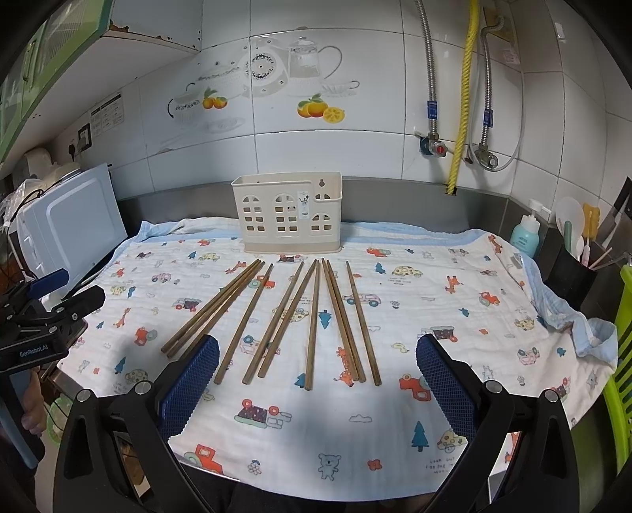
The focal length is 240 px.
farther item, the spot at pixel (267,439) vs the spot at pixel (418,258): the spot at pixel (418,258)
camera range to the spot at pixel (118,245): 53 centimetres
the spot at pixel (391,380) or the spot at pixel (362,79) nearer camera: the spot at pixel (391,380)
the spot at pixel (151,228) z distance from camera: 56 centimetres
